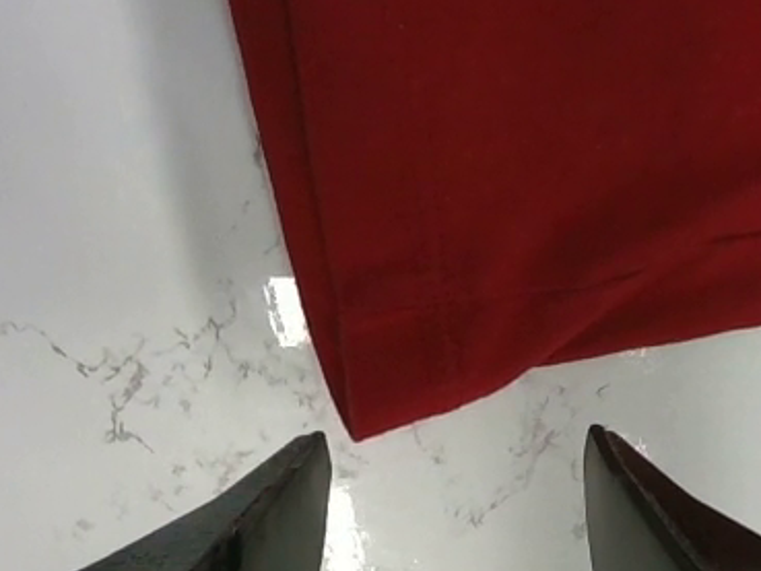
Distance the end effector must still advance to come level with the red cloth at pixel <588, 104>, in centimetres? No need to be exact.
6 centimetres
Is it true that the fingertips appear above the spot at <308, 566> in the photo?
yes
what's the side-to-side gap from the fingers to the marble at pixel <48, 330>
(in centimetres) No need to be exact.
left: 9 centimetres
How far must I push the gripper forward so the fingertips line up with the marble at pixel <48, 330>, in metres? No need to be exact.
0.03 metres
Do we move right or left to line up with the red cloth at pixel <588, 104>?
right
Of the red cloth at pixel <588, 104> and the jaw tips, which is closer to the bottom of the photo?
the jaw tips
